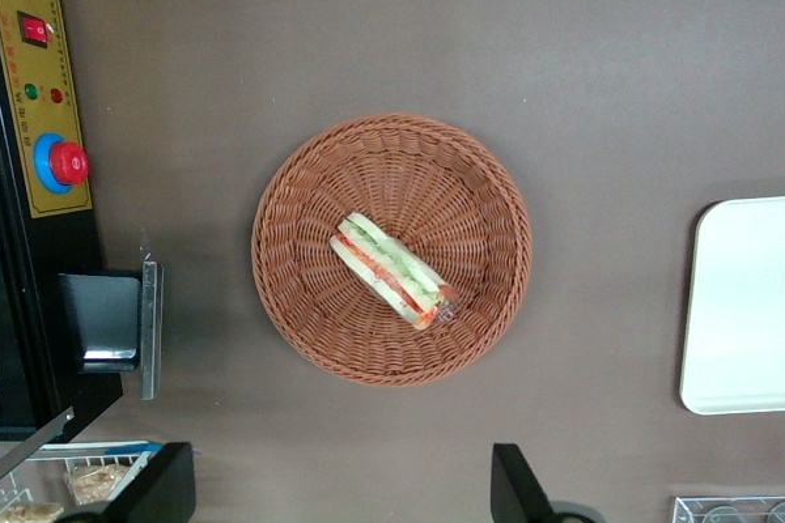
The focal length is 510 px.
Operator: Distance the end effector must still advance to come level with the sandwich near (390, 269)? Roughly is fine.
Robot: 13 in.
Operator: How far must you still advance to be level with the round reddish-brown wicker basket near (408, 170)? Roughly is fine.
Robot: 16 in.
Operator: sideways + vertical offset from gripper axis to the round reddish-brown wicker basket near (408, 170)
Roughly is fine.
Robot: Right 2 in, up 4 in.
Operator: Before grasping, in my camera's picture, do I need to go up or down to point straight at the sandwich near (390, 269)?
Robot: Up.
